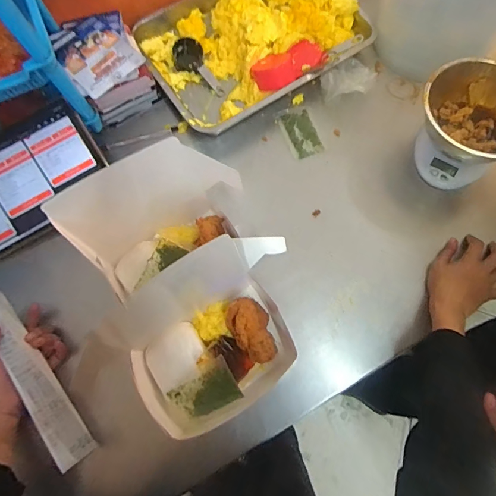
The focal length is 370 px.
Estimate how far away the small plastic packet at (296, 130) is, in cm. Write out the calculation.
Edges: (288, 109), (310, 156)
Real span: about 9.2 cm
Apparent span = sqrt((310 - 288)^2 + (156 - 109)^2) = 52 px
Depth = focal length * real span / apparent span = 370 * 9.2 / 52 = 65.5 cm
